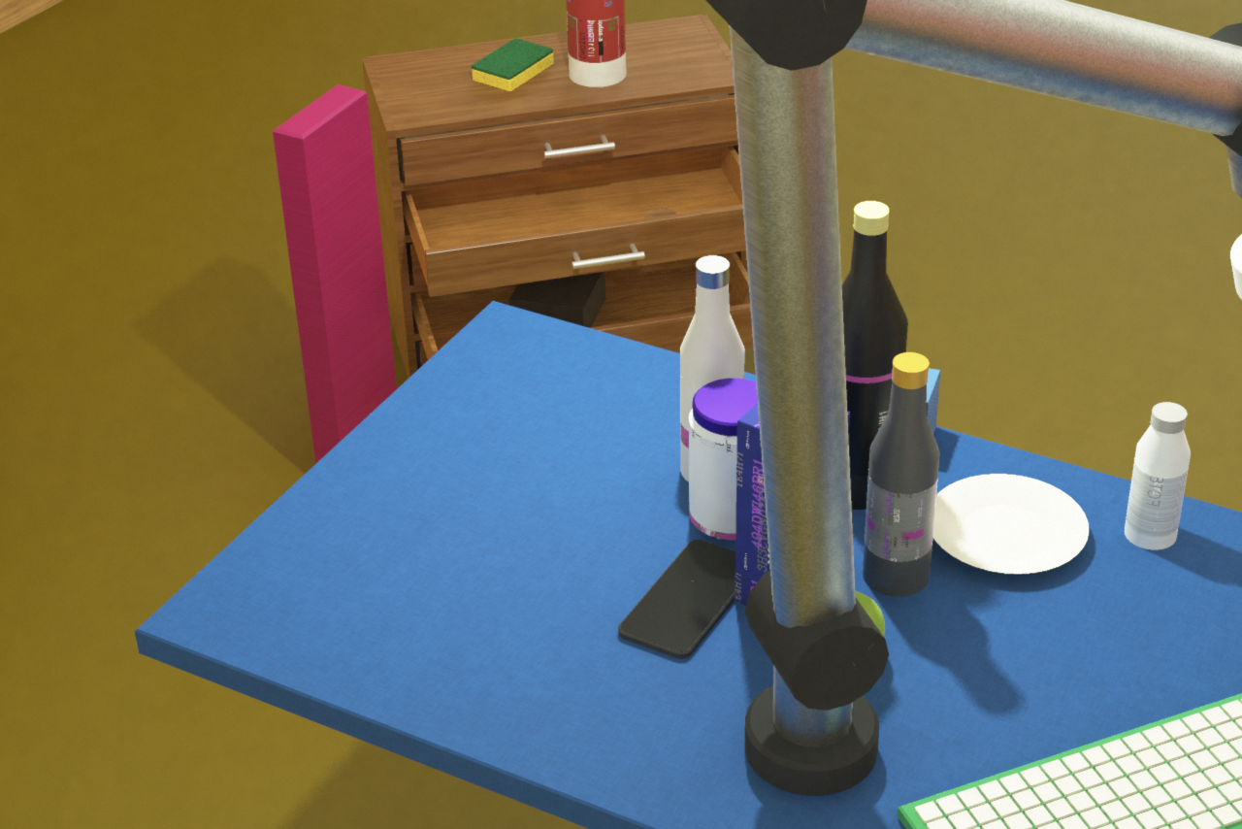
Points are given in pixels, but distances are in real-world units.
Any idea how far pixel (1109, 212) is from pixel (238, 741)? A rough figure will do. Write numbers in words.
Six feet
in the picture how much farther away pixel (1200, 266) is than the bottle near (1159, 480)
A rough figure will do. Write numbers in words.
Six feet
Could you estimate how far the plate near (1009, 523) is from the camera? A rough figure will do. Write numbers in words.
Six feet
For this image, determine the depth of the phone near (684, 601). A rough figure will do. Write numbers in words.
Six feet
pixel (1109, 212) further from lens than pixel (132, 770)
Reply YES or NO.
YES
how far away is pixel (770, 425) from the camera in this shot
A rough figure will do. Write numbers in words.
Five feet
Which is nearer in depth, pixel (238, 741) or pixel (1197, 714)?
Pixel (1197, 714)
